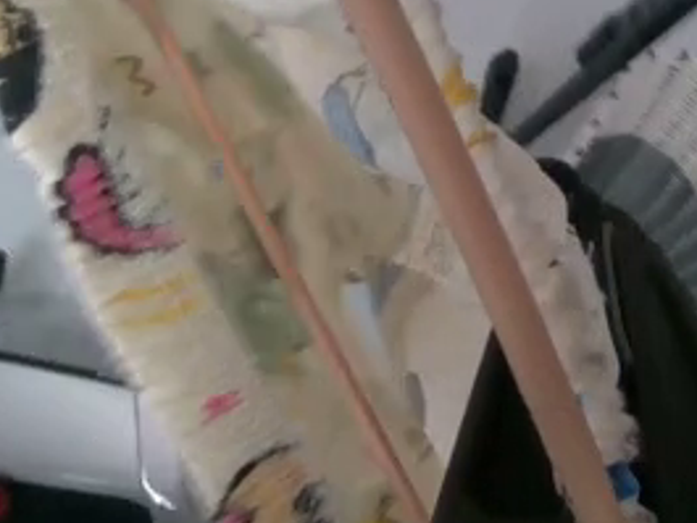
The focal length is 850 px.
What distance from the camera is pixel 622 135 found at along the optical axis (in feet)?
2.885

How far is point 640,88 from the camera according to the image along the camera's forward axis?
31.16 inches

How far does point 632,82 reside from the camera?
0.791 meters

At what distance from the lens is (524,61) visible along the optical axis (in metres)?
1.193
